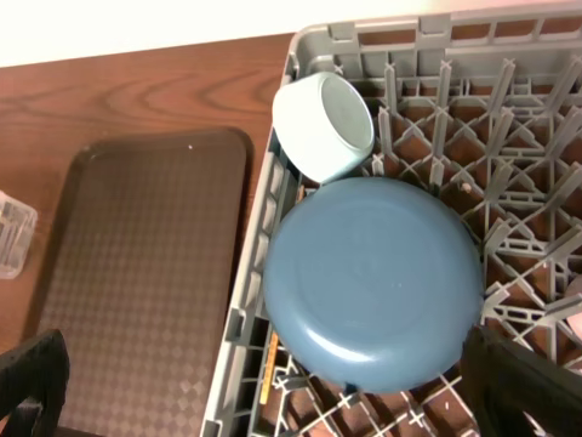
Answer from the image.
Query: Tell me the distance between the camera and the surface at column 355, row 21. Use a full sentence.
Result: The z-distance from the camera to the surface at column 355, row 21 is 430 mm.
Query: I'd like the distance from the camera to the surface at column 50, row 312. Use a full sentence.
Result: The z-distance from the camera to the surface at column 50, row 312 is 523 mm.
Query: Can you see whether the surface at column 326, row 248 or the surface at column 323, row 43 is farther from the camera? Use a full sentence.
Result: Of the two, the surface at column 326, row 248 and the surface at column 323, row 43, the farther is the surface at column 323, row 43.
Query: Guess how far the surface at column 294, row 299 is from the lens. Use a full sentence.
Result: The surface at column 294, row 299 appears at a camera distance of 340 mm.
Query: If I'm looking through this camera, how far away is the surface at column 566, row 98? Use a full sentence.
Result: Measured from the camera, the surface at column 566, row 98 is 425 mm away.
